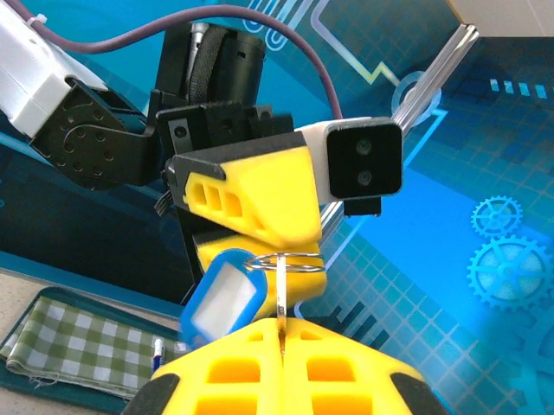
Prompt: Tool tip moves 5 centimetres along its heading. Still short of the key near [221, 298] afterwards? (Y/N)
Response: N

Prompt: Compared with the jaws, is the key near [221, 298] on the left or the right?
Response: left

